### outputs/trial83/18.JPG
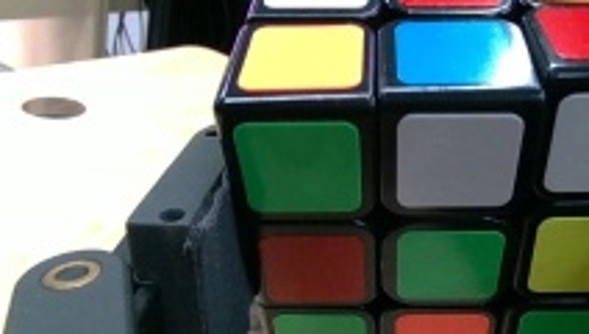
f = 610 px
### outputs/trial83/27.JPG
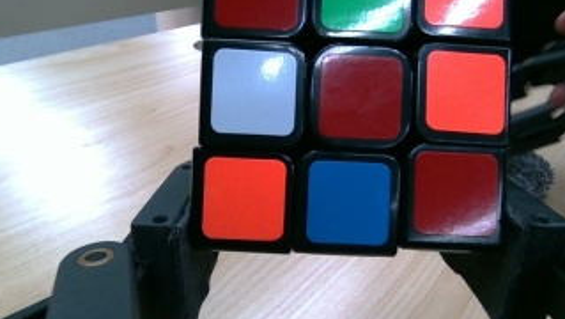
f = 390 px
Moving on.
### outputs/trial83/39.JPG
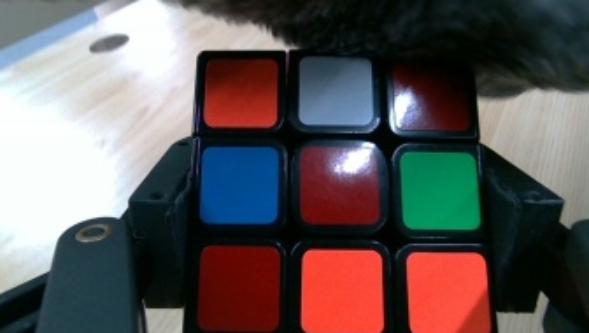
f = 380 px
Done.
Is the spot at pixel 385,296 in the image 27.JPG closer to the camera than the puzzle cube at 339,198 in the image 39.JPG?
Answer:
no
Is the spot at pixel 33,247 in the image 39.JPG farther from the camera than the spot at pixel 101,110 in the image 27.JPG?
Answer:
no
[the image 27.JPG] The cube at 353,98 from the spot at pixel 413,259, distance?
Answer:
around 18.2 cm
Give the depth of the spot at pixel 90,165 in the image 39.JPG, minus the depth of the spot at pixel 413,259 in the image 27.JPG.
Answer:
6.0 cm
